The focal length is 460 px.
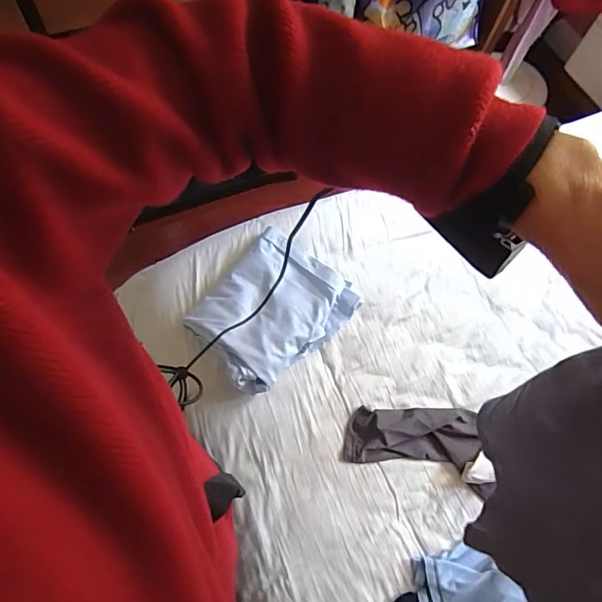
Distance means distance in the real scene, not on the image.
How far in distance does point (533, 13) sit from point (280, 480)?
176.0cm

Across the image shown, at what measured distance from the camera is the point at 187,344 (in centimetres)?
86.8

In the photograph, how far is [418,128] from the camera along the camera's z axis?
0.847 feet

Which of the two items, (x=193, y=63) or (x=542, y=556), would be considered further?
(x=542, y=556)

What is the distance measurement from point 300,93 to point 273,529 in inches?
26.79

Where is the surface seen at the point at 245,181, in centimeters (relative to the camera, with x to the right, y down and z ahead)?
(-21.0, -44.5, 170.7)

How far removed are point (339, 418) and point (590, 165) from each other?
0.64 m

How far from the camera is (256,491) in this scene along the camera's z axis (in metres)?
0.76

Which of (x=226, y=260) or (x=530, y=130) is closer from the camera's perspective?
(x=530, y=130)

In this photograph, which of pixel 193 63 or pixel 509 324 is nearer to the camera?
pixel 193 63

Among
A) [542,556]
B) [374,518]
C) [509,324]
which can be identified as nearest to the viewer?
[542,556]

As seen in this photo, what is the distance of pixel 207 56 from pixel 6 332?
0.554 feet

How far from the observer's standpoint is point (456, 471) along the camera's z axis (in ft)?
2.62

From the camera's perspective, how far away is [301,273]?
34.77 inches

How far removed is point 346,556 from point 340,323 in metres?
0.40

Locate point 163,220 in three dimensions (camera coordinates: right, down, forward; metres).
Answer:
(-0.515, -0.302, 1.688)

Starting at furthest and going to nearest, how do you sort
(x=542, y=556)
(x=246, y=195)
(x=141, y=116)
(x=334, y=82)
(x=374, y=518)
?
(x=246, y=195) > (x=374, y=518) > (x=542, y=556) > (x=334, y=82) > (x=141, y=116)

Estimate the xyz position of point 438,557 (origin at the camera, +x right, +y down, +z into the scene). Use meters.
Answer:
(0.215, 0.403, 0.732)

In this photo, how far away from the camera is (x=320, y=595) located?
0.70 meters

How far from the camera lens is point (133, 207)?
285 mm

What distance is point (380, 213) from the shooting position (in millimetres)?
995

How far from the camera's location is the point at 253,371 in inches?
30.74

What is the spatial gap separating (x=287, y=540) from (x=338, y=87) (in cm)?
69.0
